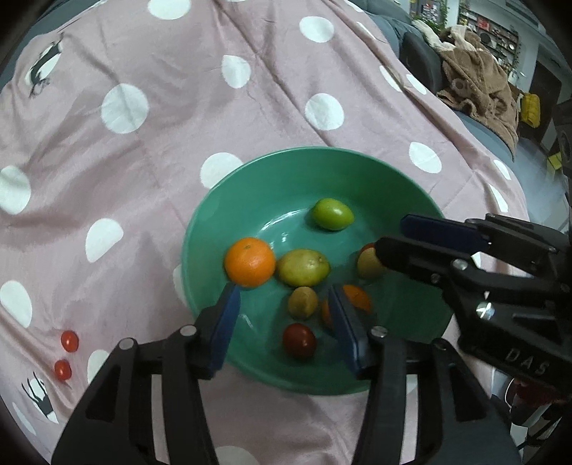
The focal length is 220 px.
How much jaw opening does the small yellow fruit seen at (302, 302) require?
Approx. 1.0 inches.
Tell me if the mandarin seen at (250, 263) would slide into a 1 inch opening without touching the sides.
No.
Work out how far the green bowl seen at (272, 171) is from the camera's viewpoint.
Approx. 8.1 inches.
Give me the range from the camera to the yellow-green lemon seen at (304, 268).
Approx. 7.1 inches.
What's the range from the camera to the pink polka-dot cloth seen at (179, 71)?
Approx. 8.6 inches.
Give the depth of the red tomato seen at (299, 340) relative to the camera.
Approx. 6.1 inches.
